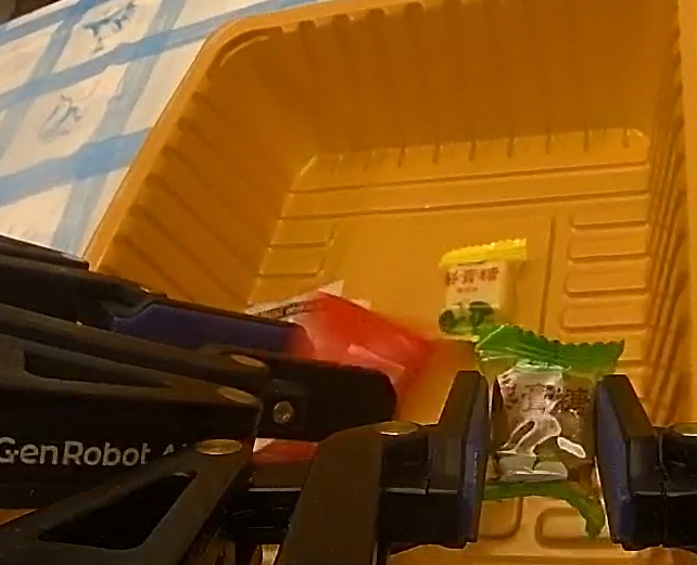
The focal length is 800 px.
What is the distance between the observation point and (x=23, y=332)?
0.437 feet

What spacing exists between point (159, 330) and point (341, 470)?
0.405 ft

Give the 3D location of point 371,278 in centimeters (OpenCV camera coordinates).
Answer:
(0.9, -0.2, 31.2)

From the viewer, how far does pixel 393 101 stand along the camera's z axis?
0.341 metres

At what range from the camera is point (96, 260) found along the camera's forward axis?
27.9 centimetres

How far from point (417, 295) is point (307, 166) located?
0.329 feet

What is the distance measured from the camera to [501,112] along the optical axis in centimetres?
32.5

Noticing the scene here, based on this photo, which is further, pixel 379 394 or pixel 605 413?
pixel 379 394

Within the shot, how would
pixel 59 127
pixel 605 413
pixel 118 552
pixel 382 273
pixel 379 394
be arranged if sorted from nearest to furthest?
1. pixel 118 552
2. pixel 605 413
3. pixel 379 394
4. pixel 382 273
5. pixel 59 127

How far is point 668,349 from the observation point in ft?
0.666

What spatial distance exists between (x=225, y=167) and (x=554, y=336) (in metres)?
0.154

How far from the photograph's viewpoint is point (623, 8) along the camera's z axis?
28.0 centimetres

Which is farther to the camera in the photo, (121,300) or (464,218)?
(464,218)

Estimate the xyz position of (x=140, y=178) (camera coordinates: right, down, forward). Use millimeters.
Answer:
(-80, -37, 301)

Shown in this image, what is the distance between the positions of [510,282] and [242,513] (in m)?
0.197

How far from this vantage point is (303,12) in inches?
13.23

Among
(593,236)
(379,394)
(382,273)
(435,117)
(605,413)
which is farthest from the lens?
(435,117)

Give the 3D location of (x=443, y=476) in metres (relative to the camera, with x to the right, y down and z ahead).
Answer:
(0.011, 0.023, 0.094)

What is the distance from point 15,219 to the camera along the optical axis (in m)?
0.451

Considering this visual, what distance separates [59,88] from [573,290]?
421 millimetres

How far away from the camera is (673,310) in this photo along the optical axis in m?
0.202

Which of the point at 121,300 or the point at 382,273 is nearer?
the point at 121,300

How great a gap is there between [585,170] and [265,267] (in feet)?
0.448
